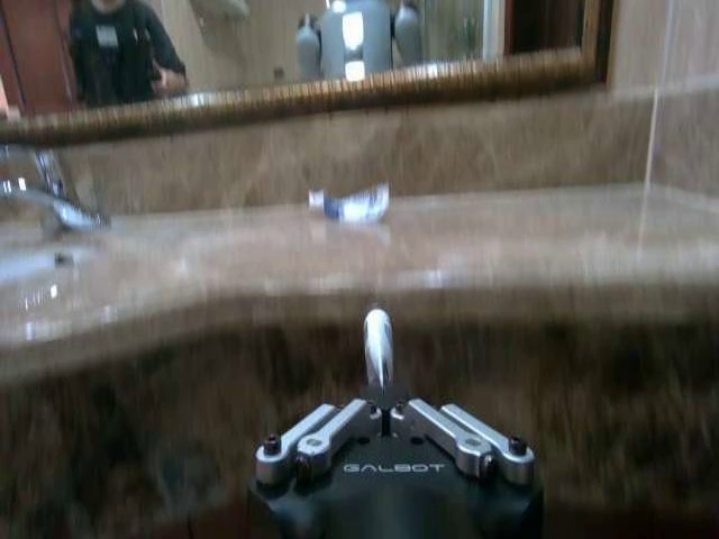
Which is more close to camera, the chrome faucet located at (39, 200) or the marble counter located at (507, 254)?
marble counter
How far is the point at (311, 312) from me, looking through this camera? Answer in centimeters.
33.7
Estimate the depth separation of the point at (33, 135) relative to the point at (522, 316). Answer in centimeters.
42.8
please estimate depth for the point at (349, 378)
Answer in centimeters.
34.6
What depth would a depth sensor at the camera report for the point at (625, 474)? Answer in centimeters.
32.6
Report the depth value at the point at (308, 273). Answer in centimeters.
34.6
Let me check the distance from the chrome faucet located at (39, 200) to the marble counter located at (507, 254). Answer in centimeters.
79.5
How far away does the point at (200, 439) sit from the point where this was shot? Answer in centimeters.
37.1
